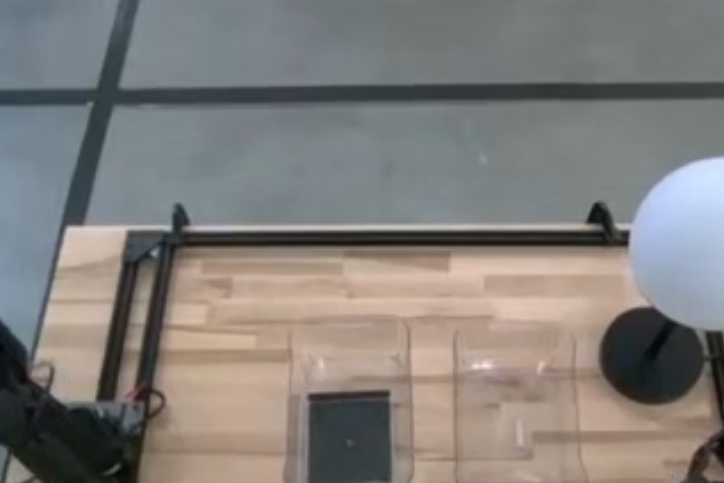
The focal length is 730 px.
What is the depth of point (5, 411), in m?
0.65
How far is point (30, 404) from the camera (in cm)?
66.3
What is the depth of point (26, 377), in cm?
69.7
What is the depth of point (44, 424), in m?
0.67
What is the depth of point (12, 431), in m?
0.66
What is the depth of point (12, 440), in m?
0.66
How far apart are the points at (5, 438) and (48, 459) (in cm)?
4.2
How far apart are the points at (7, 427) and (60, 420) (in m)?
0.19
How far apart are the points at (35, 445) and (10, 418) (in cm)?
3.5
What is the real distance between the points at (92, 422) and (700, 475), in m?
0.70
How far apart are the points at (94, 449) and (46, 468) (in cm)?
22.2
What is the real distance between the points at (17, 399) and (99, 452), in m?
0.27
